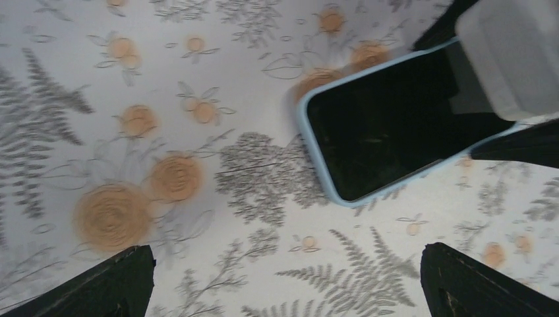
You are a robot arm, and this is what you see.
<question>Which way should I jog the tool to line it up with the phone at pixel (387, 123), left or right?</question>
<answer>In the photo, the phone at pixel (387, 123) is found to the right of the gripper.</answer>
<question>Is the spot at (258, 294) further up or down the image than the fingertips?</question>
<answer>The spot at (258, 294) is further down in the image.</answer>
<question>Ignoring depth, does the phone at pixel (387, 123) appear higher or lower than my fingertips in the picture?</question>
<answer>In the picture, the phone at pixel (387, 123) appears higher than the fingertips.</answer>
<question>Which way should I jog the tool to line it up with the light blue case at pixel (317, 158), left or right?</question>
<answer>In the photo, the light blue case at pixel (317, 158) is found to the right of the gripper.</answer>
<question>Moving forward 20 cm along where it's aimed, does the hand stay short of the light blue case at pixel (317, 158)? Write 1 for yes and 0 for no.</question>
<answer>0</answer>
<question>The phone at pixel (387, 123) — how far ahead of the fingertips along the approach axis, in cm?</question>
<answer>Counting only the direction the gripper points, the phone at pixel (387, 123) is ahead of the jaw tips by 10.4 cm.</answer>
